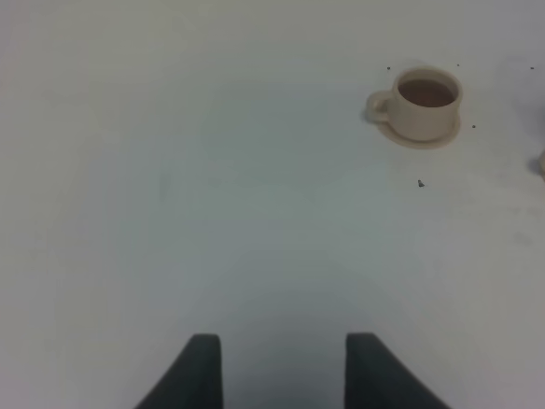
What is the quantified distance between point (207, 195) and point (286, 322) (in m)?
0.12

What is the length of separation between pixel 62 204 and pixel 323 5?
34.5 cm

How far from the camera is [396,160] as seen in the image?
0.47 meters

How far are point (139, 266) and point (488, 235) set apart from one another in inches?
10.23

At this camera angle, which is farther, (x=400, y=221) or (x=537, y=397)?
(x=400, y=221)

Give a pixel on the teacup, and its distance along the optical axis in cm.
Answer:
[423,102], 49.2 cm

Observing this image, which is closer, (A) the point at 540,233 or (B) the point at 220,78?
(A) the point at 540,233

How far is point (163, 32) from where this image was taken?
22.64 inches

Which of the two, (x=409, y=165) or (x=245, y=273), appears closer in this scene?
(x=245, y=273)

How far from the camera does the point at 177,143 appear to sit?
0.48m

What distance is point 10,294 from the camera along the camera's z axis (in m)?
0.40

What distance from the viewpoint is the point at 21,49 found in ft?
1.83

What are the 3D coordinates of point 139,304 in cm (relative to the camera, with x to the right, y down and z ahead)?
(-9.3, 7.0, 39.7)

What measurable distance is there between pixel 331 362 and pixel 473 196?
7.11 inches

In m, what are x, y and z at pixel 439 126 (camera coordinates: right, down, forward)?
(0.137, -0.064, 0.471)

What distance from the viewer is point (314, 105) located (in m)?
0.51

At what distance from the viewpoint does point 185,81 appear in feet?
1.74

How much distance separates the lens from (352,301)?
1.302ft
